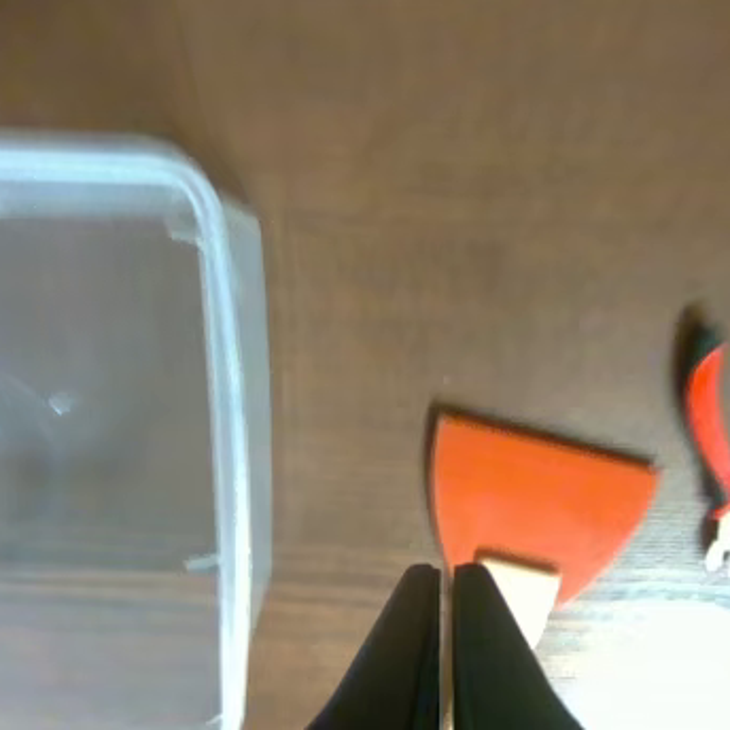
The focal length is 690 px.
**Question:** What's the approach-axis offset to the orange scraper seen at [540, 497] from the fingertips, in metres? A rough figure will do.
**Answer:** 0.17 metres more.

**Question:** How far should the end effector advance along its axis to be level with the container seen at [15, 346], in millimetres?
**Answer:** Close to 188 millimetres.

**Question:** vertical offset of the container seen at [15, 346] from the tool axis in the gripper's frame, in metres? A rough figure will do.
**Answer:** The up/down offset of the container seen at [15, 346] from the tool axis, in the tool frame, is 0.05 metres down.

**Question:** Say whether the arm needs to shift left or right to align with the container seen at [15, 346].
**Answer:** Pretty sure it's left.

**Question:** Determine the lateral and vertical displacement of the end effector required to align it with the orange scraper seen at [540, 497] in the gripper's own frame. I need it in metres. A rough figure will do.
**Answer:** Move 0.04 metres to the right and 0.11 metres down.

